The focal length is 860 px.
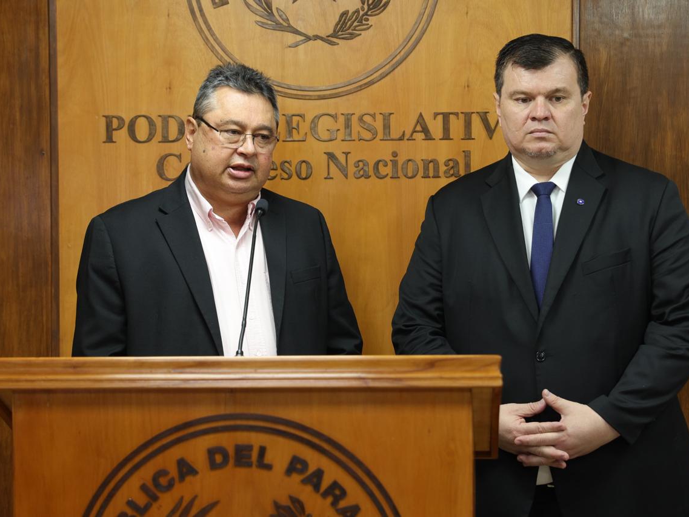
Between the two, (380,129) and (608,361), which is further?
(380,129)

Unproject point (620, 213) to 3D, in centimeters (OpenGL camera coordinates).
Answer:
(78, 13, -241)

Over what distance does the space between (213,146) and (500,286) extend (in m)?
0.95

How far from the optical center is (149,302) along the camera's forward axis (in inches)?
99.0

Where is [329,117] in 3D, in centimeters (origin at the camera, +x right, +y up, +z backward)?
(-6, 51, -313)

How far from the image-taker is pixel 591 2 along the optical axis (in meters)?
3.08

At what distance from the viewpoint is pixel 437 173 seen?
3120 millimetres

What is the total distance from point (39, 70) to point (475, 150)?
161 cm

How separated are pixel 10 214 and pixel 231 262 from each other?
3.41ft

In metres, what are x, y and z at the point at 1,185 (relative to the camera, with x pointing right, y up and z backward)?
(-1.25, 0.26, -3.14)

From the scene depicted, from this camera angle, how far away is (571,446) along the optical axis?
7.24 ft

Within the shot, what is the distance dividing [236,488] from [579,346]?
108 centimetres

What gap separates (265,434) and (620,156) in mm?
1935

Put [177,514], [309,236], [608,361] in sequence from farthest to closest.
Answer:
[309,236] > [608,361] > [177,514]

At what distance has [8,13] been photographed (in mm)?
3137

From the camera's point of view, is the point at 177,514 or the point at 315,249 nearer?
the point at 177,514

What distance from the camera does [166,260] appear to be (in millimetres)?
2535

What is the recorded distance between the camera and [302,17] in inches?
123

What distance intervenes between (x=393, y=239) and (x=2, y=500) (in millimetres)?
1725

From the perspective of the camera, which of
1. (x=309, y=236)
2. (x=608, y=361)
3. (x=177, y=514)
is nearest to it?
(x=177, y=514)

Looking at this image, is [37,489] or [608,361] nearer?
[37,489]

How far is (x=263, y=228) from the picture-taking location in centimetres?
267

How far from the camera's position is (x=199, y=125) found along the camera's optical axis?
263cm
